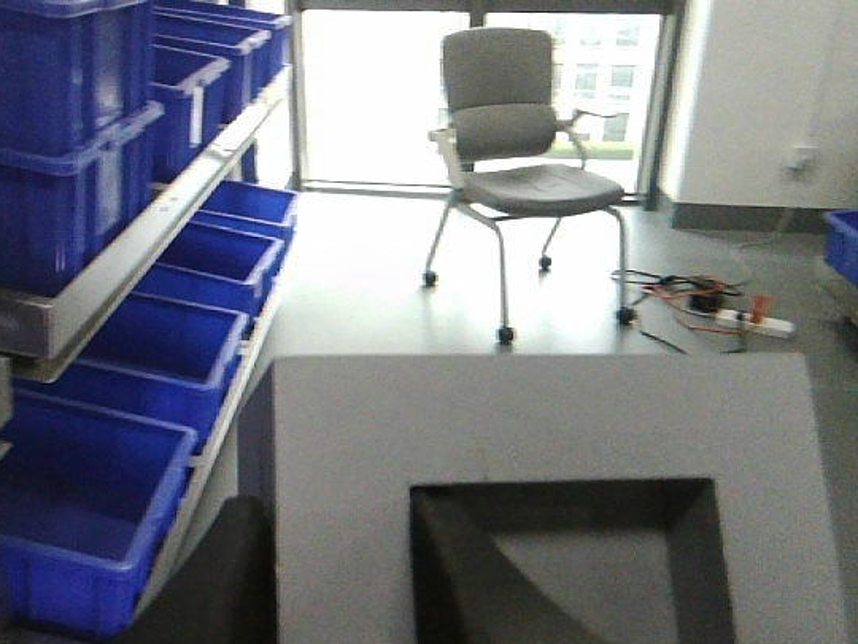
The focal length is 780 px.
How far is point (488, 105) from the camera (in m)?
2.68
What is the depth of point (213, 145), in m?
1.56
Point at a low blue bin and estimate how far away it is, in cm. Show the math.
Location: (80, 504)
Edges: (45, 628), (99, 407)
Span in the image = √((99 − 45)² + (628 − 407)²) = 228 px
True span ≈ 37.6 cm
Distance from the camera = focal length × true span ÷ span in the image = 780 × 37.6 ÷ 228 = 128.6 cm
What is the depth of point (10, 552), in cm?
109.4
